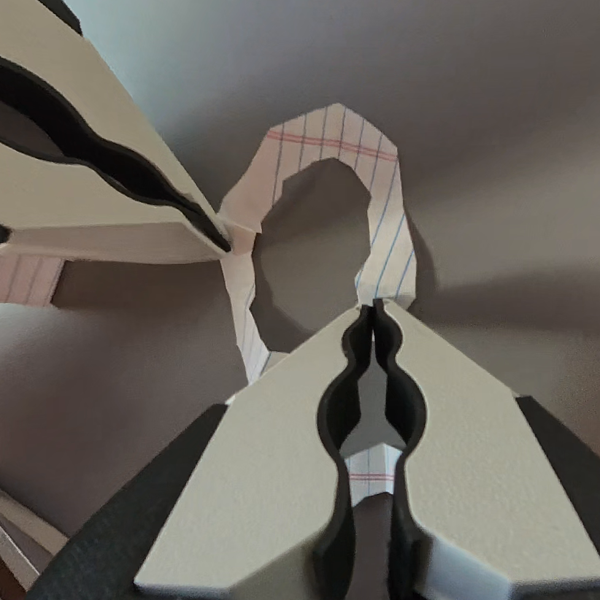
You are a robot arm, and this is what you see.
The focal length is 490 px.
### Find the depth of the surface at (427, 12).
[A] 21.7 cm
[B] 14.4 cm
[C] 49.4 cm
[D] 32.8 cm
B

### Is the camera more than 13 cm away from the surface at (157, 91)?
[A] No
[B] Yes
B

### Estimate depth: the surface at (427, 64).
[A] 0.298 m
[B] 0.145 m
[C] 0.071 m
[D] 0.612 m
B

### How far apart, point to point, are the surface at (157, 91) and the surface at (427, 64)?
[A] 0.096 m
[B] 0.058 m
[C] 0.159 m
A

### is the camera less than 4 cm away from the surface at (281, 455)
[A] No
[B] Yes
A

